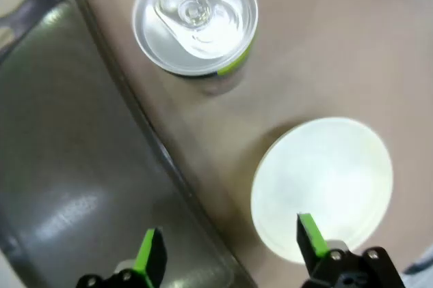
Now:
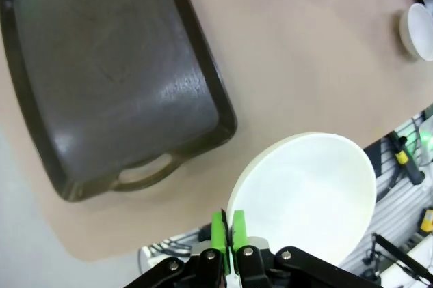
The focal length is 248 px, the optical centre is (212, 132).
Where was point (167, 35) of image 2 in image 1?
[142, 191]
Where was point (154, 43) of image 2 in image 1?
[125, 206]
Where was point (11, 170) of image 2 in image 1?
out of view
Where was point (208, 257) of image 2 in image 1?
on the gripper
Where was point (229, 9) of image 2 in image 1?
[236, 121]
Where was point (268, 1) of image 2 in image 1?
[303, 85]
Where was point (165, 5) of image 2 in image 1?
[127, 138]
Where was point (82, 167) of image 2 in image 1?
out of view
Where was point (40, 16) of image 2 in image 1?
out of view
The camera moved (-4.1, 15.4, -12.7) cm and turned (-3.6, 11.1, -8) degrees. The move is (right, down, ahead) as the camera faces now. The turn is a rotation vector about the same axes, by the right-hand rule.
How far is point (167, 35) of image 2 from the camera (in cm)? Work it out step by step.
Same point in image 1: (142, 191)
Lens distortion: too large to triangulate
Estimated depth ≈ 30.9 cm
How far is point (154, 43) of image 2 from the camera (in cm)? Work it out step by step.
Same point in image 1: (125, 206)
Lens distortion: too large to triangulate
Estimated depth ≈ 30.5 cm
